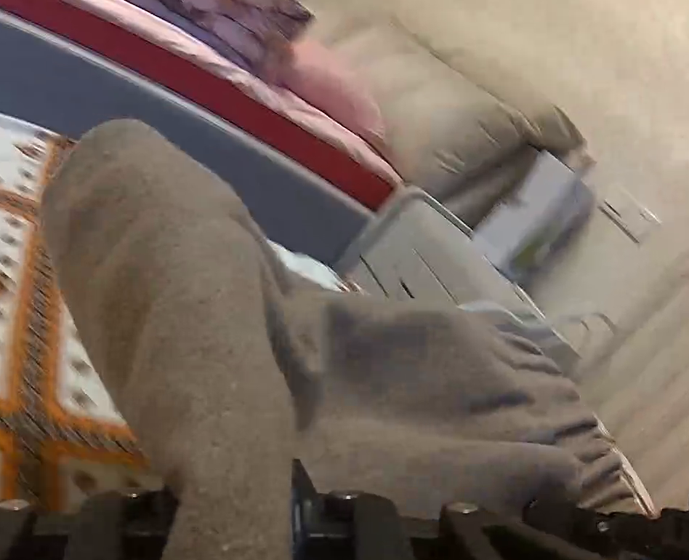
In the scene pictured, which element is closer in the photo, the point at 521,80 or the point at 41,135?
the point at 41,135

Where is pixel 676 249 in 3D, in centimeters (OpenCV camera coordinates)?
(85.8, -10.2, 119.7)

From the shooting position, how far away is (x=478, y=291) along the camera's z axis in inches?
43.84

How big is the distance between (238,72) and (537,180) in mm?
820

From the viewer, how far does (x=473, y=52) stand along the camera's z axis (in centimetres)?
171.2

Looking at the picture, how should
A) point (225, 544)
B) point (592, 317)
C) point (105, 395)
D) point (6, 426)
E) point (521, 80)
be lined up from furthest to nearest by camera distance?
point (521, 80) → point (592, 317) → point (105, 395) → point (6, 426) → point (225, 544)

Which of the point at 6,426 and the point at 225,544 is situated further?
the point at 6,426

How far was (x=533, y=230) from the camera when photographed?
1.36 metres

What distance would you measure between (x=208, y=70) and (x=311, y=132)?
28.4cm

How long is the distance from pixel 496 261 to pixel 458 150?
31.9 cm

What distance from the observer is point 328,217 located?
1.30m

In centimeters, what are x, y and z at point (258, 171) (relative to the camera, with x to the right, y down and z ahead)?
(-18.0, -23.6, 114.3)

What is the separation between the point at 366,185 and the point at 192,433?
4.219 feet

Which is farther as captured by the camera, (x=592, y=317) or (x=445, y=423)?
(x=592, y=317)

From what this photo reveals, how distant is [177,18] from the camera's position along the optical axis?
41.93 inches

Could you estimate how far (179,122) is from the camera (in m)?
1.00

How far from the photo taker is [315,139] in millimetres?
1222

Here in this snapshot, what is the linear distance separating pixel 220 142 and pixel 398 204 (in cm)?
49.0

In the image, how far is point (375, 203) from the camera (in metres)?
1.40

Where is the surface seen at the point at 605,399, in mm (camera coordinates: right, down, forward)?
(658, 270, 1207)

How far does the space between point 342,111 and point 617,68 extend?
2.985 ft

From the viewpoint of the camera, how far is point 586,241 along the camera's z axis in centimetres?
138.0

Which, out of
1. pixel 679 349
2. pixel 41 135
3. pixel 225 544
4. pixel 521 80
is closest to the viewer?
pixel 225 544
